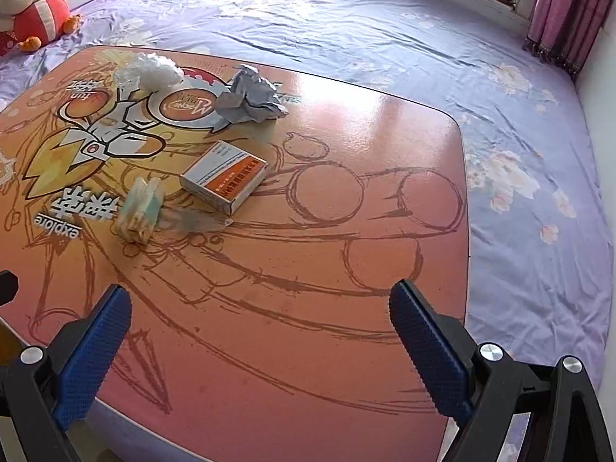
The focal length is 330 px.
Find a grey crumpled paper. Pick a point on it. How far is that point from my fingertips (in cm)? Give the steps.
Where the fingertips would meet: pixel (265, 285), depth: about 12.9 cm
Grey crumpled paper: pixel (250, 97), depth: about 29.7 cm
Ahead = object depth - fingertip depth = 29.7 - 12.9 = 16.8 cm
Right of the fingertips: about -1.3 cm
Down from the fingertips: about -12.5 cm
Distance = sqrt(ahead^2 + right^2 + down^2) = sqrt(16.8^2 + (-1.3)^2 + (-12.5)^2) = 21.0 cm
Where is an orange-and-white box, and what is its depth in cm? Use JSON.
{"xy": [225, 177], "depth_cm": 24.7}
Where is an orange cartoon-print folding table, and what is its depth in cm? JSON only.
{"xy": [317, 297], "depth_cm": 20.4}
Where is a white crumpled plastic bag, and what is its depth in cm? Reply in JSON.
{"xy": [151, 72], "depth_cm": 33.1}
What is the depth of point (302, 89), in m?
0.359
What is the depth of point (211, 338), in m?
0.186
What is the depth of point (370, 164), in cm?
28.1
